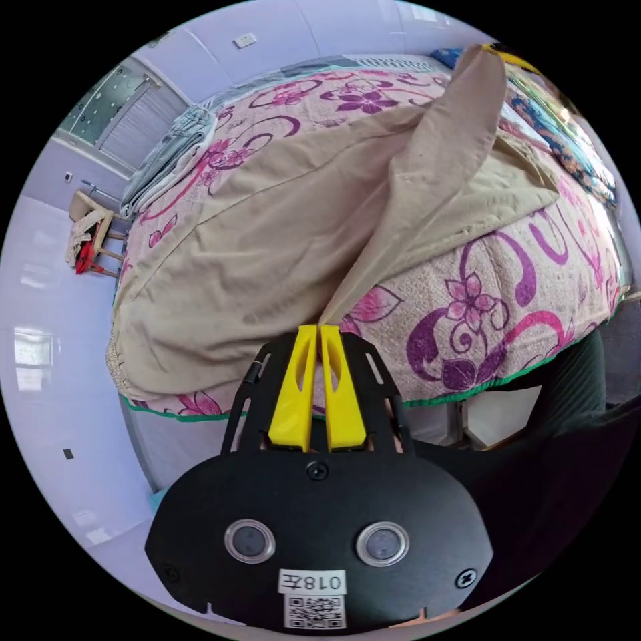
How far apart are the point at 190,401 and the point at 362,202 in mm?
440

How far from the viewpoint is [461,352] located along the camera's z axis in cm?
21.0

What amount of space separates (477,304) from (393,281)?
4.96 inches

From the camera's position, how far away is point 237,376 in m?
0.256

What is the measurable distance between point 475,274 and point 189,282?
418 millimetres

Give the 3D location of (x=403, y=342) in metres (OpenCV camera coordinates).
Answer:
(0.101, 0.020, 0.222)

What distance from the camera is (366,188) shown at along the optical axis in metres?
0.224

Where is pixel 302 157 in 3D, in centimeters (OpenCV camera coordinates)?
(-3.5, -28.3, 23.7)

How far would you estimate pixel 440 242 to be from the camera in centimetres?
20.3

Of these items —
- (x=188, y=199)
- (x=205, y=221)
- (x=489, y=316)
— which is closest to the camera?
(x=489, y=316)

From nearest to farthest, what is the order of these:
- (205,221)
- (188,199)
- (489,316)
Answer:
(489,316) < (205,221) < (188,199)

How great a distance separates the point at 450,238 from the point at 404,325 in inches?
5.40

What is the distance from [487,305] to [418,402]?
0.170 meters

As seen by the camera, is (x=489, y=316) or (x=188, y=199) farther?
(x=188, y=199)

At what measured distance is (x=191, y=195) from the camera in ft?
1.088

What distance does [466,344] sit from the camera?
0.682ft

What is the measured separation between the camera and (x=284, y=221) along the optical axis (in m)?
0.236

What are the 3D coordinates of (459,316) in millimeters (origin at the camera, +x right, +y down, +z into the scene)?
(180, -13, 208)

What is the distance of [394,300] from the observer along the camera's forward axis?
0.218 metres

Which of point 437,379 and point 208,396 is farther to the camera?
point 208,396

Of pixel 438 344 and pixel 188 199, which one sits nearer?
pixel 438 344

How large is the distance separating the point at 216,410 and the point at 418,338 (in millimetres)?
350

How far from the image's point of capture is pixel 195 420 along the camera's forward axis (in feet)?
0.969
